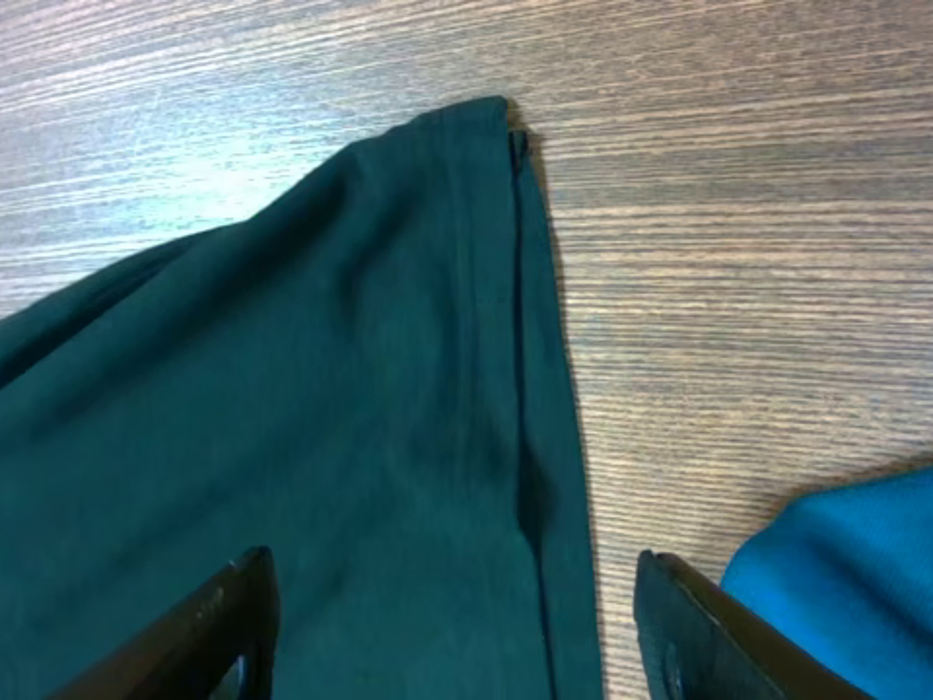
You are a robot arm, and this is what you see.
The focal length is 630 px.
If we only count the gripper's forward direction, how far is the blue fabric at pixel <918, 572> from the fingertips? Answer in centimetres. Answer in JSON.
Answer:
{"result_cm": 4.0}
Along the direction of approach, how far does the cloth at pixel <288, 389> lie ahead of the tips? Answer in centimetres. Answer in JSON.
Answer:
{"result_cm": 11.8}
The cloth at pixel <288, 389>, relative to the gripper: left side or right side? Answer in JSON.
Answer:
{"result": "left"}
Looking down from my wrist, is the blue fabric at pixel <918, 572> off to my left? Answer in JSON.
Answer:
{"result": false}
